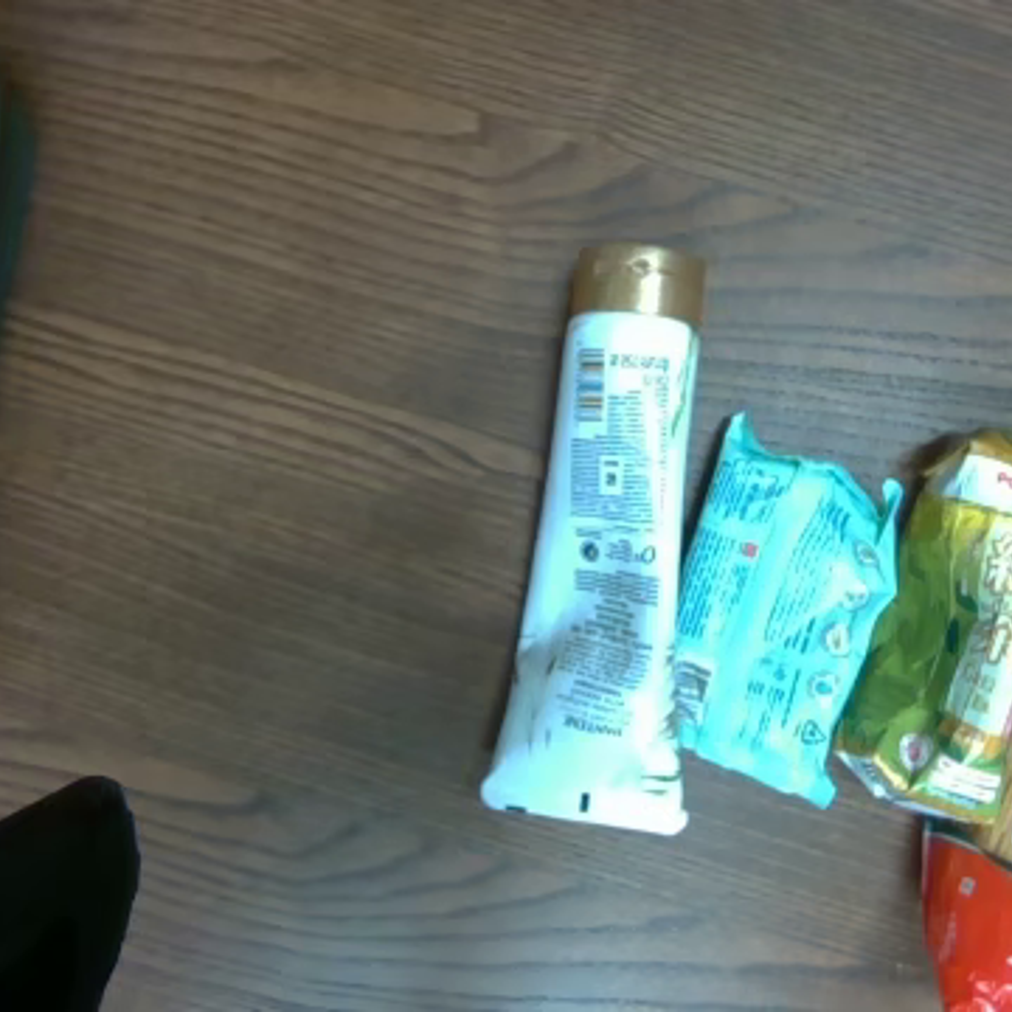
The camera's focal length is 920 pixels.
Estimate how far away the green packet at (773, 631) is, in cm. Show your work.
Physical span ≈ 12.1 cm
Edge pixels: (731, 769), (825, 463)
Span in pixels = √((825 − 731)² + (769 − 463)²) = 320 px
Depth = focal length × physical span ÷ span in pixels = 920 × 12.1 ÷ 320 = 34.8 cm
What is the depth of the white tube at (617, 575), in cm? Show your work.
Physical span ≈ 20.8 cm
Edge pixels: (581, 818), (666, 251)
Span in pixels = √((666 − 581)² + (818 − 251)²) = 573 px
Depth = focal length × physical span ÷ span in pixels = 920 × 20.8 ÷ 573 = 33.4 cm
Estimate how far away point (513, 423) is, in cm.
36.6
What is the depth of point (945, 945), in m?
0.33
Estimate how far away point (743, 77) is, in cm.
36.6
